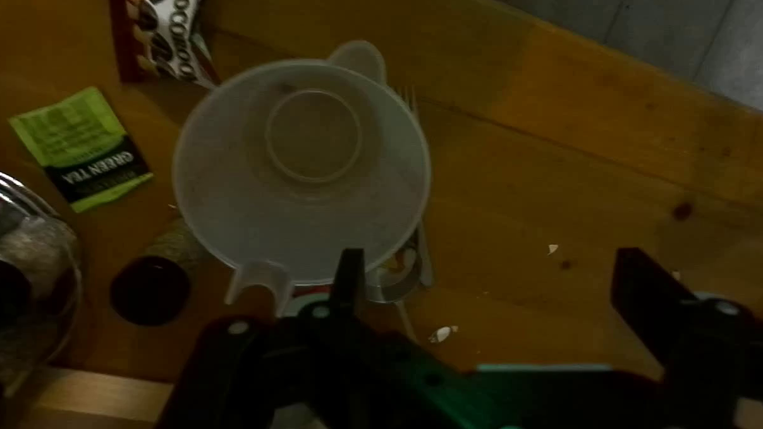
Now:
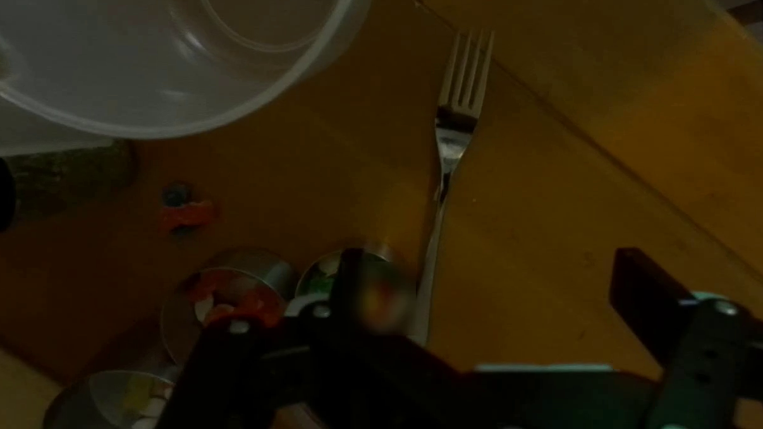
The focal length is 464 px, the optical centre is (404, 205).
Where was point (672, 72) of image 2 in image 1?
[522, 65]
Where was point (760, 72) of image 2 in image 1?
[571, 48]
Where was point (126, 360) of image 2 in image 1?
hidden
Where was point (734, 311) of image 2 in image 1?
on the gripper
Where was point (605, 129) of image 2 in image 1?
[496, 110]
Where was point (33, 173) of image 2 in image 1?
[184, 267]
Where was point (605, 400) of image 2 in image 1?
on the gripper
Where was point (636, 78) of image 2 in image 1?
[503, 75]
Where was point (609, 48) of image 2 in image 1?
[482, 64]
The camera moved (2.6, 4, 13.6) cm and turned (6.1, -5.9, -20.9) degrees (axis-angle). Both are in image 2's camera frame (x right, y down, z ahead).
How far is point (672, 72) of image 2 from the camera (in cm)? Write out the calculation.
Match in image 1: (522, 65)
Lens distortion: small
With the camera's turn undone = (522, 65) rotated by (-6.1, 5.9, 20.9) degrees = (605, 173)
Disparity in y = 173 - 72 = 101 px
Pixels from centre = 173 - 205 = -32 px
Depth = (focal length × move down - pixels from centre × move ahead) / disparity = (464 × 4 - (-32) × 13.6) / 101 = (1856 - (-435.2)) / 101 = 2291.2 / 101 = 22.7 cm
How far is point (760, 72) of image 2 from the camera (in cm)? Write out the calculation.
Match in image 1: (571, 48)
Lens distortion: small
With the camera's turn undone = (571, 48) rotated by (-6.1, 5.9, 20.9) degrees = (660, 174)
Disparity in y = 174 - 72 = 102 px
Pixels from centre = 174 - 205 = -31 px
Depth = (focal length × move down - pixels from centre × move ahead) / disparity = (464 × 4 - (-31) × 13.6) / 102 = (1856 - (-421.6)) / 102 = 2277.6 / 102 = 22.3 cm
